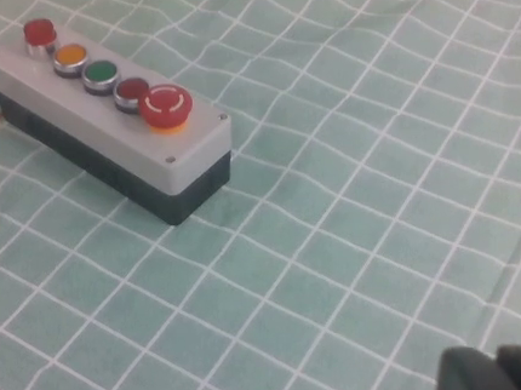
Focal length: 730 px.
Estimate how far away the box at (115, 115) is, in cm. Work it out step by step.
Real size ≈ 21.3 cm
Edges: (0, 43), (224, 184)
Apparent size = sqrt((224 - 0)^2 + (184 - 43)^2) = 265 px
Distance from the camera = focal length * real size / apparent size = 730 * 21.3 / 265 = 58.7 cm
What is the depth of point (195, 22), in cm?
72.2
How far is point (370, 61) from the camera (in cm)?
68.3
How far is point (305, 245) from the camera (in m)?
0.552
